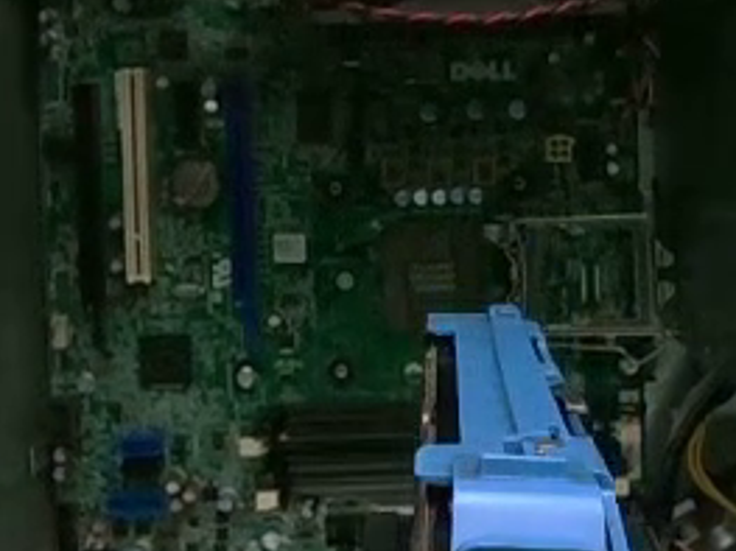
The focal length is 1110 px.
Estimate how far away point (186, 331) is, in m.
0.450
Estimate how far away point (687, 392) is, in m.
0.462
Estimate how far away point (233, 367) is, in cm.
45.0
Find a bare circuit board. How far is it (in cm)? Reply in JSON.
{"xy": [278, 185], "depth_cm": 45.0}
